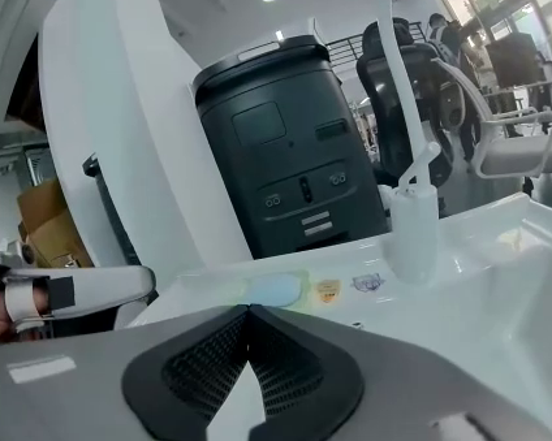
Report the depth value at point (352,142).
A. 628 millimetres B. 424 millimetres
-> A.
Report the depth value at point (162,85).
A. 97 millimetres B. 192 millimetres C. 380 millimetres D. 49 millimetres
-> C.
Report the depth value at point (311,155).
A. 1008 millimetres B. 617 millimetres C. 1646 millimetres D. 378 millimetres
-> B.
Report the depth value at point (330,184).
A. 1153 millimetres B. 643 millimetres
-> B.
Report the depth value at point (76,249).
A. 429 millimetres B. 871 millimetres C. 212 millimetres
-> B.
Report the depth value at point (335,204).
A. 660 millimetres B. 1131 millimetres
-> A.
